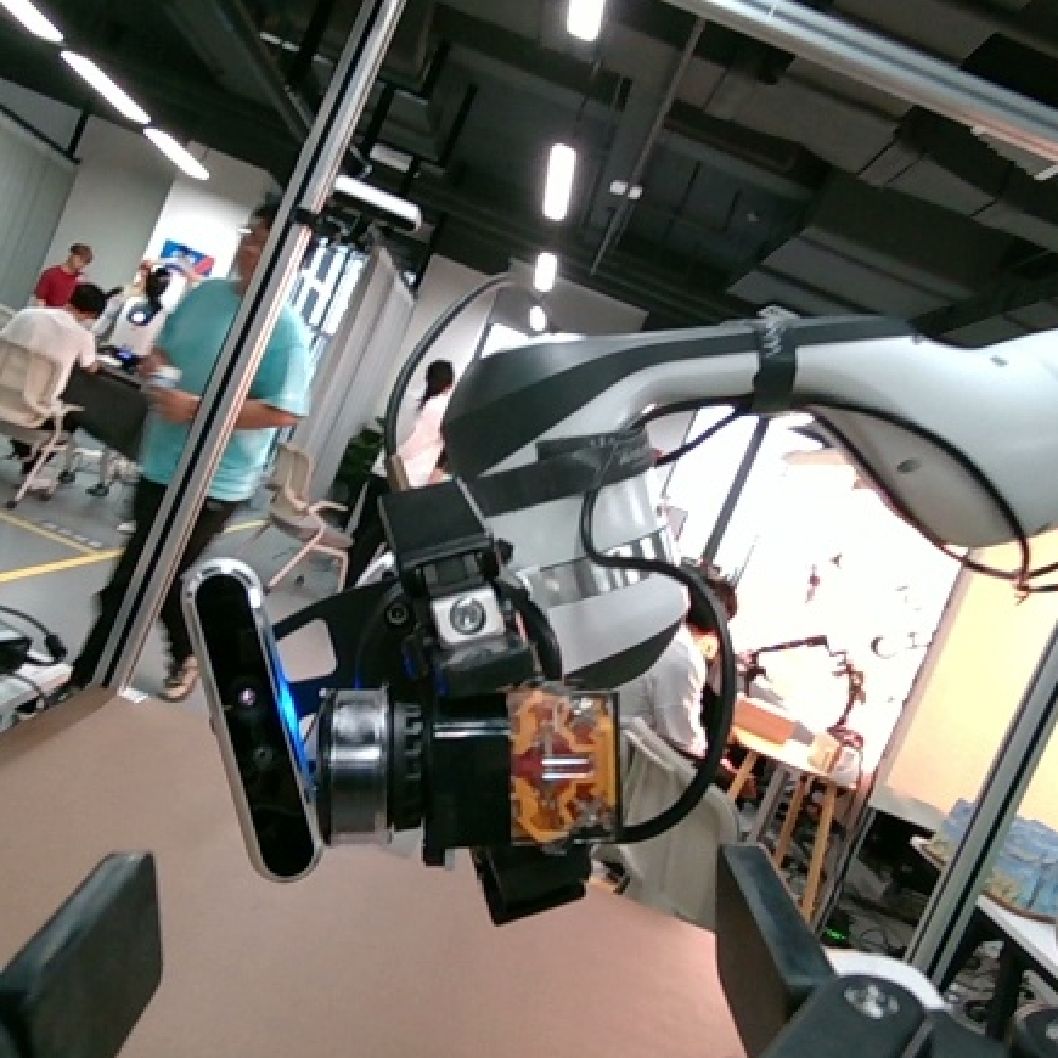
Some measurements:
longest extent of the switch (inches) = 2.1
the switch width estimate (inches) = 1.5
